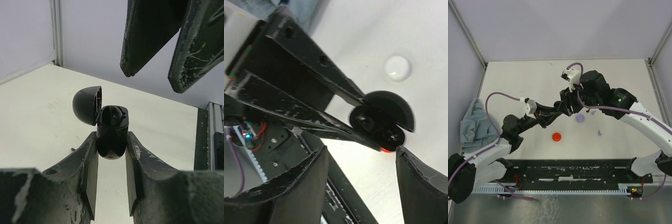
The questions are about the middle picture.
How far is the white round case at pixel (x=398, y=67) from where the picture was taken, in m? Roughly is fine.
About 0.45 metres.
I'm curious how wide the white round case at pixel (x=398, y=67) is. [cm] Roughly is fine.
About 5 centimetres.
